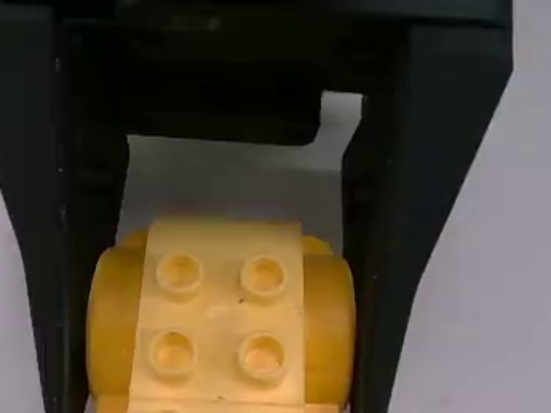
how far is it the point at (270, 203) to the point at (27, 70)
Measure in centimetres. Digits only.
8.4

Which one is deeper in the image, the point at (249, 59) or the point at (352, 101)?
point at (352, 101)

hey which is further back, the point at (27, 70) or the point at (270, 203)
point at (270, 203)

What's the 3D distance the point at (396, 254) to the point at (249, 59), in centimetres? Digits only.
5.3

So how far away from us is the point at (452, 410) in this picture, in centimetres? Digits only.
15.0

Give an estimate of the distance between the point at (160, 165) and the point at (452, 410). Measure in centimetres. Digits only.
10.5

